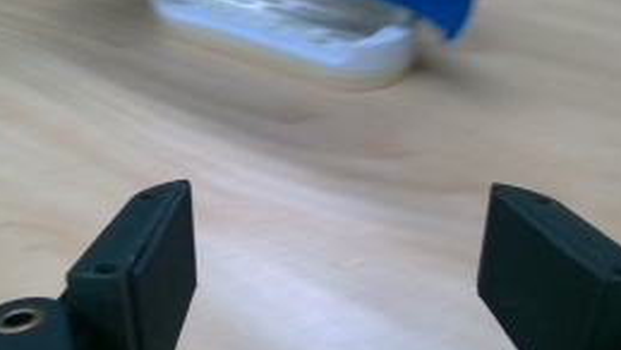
Input: What's the distance to point 200,279 from the camera position? Measure in inches.
Output: 7.4
Input: Point 233,53 closer than 20 inches to the lens? (yes/no)
Output: Yes
Input: From where this photo was taken, how far away is point 463,169? Measure in inches.
Output: 8.9
Input: Along the viewing direction, how far away is point 533,293? Measure in inches.
Output: 3.4
Input: Could you check which is nearer to the camera, point 588,204 or point 173,111?
Output: point 588,204
Input: Please report the distance between the lens and point 332,236. Measure in inches.
Output: 7.9
